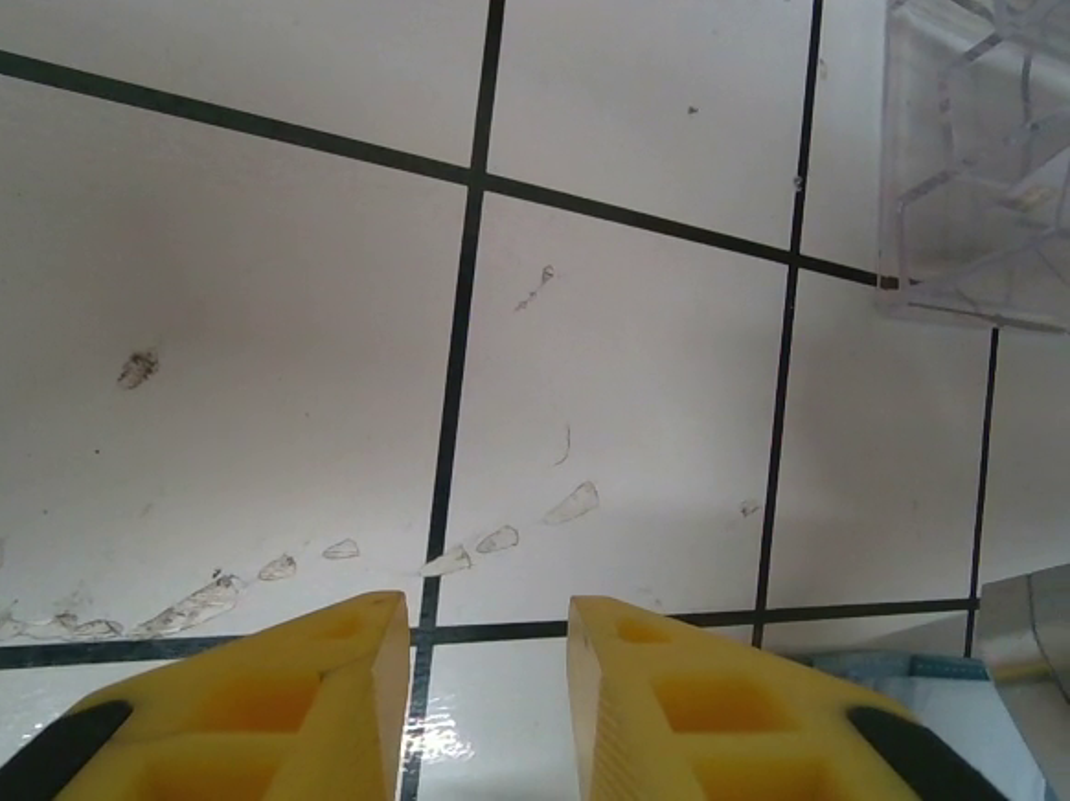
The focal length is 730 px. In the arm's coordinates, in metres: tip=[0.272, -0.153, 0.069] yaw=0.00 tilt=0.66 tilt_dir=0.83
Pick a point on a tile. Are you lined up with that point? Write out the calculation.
Tile: at (651, 76)
Going straight down, the gripper lands at: (345, 533)
Offset right in the picture ≈ 0.076 m
Offset up in the picture ≈ 0.107 m
Picture right, in the arm's axes = (cos(yaw), sin(yaw)) = (cos(0.00), sin(0.00)) = (1.000, 0.000)
Picture up, in the arm's axes = (-sin(yaw), cos(yaw)) = (0.000, 1.000)
Move = offset right * picture right + offset up * picture up = 0.076 * (1.000, 0.000) + 0.107 * (0.000, 1.000) = (0.076, 0.107) m
Goal = tip + move = (0.272, -0.153) + (0.076, 0.107) = (0.348, -0.046) m
Length of the move = sqrt(0.076^2 + 0.107^2) = 0.131 m
Lined up (within 0.02 m)? 0.131 >= 0.02, so no
